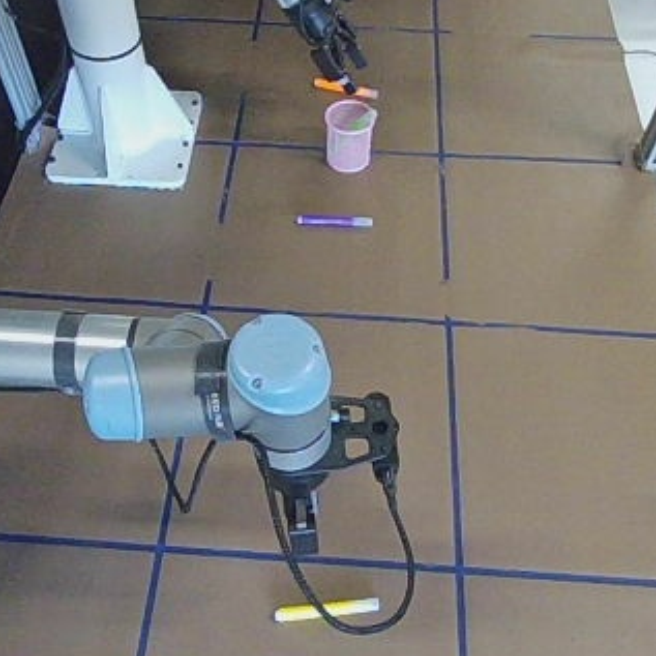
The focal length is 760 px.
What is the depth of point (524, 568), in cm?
100.8
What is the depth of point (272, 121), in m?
1.522
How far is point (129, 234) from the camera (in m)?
1.344
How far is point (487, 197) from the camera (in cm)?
140.0
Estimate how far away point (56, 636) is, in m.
0.958
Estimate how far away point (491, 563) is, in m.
1.012
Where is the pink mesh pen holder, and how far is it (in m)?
(348, 135), 1.396 m
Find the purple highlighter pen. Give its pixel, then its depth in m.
(305, 218), 1.360 m
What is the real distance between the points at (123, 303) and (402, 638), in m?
0.674
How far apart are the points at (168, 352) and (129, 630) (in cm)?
51.7
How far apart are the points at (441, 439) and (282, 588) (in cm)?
31.5
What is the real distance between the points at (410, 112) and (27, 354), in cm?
105.9
